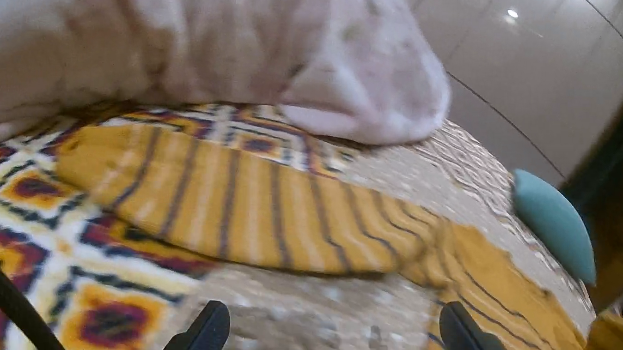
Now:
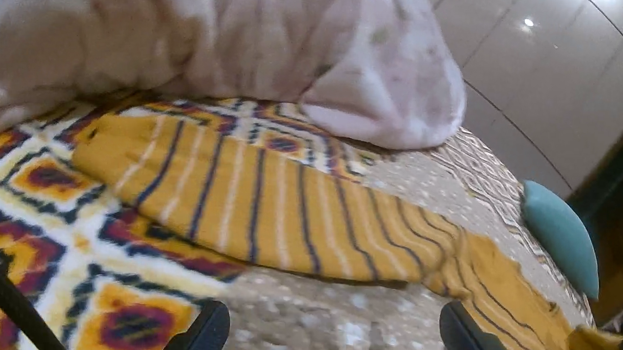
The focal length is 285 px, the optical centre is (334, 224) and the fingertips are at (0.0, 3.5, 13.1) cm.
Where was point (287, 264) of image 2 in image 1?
[258, 259]
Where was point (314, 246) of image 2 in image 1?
[286, 241]
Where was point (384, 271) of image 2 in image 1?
[357, 262]
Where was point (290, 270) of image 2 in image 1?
[261, 265]
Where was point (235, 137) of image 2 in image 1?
[210, 140]
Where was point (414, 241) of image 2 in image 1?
[392, 233]
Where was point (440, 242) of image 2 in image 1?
[419, 233]
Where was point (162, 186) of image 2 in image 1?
[139, 191]
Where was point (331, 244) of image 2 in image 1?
[304, 239]
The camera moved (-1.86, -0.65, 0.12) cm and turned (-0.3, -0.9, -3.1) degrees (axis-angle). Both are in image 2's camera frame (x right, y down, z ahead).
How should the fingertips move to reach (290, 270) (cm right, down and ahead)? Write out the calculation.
Match in image 1: (261, 265)
Lens distortion: too large to triangulate
Depth ≈ 18.3 cm
Right of the camera = (x − centre x) × depth / focal length = (290 − 334) × 18.3 / 285 = -2.8 cm
Down from the camera = (y − centre y) × depth / focal length = (270 − 224) × 18.3 / 285 = 3.0 cm
From the fingertips = (right, down, depth) − fingertips = (-2.8, 3.0, 18.3) − (0.0, 3.5, 13.1) = (-2.8, -0.5, 5.2) cm
Would the fingertips close on that exact spot? no
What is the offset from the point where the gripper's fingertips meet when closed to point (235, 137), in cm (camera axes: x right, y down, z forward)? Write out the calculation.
Match in image 1: (210, 140)
Lens distortion: too large to triangulate
Depth ≈ 27.0 cm
Right of the camera ≈ -10.2 cm
Down from the camera ≈ -9.0 cm
From the fingertips = (right, down, depth) − fingertips = (-10.2, -9.0, 27.0) − (0.0, 3.5, 13.1) = (-10.2, -12.5, 13.9) cm
Would the fingertips close on that exact spot? no
